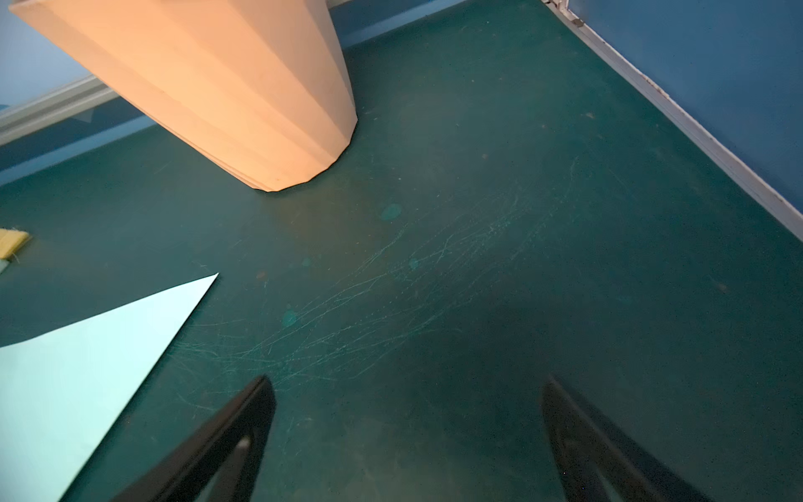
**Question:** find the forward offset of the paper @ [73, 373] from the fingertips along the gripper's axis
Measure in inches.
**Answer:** 4.6

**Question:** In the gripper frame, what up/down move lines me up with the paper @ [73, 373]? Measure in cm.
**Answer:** down 13.4

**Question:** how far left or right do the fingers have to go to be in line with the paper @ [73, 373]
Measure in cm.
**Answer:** left 30.7

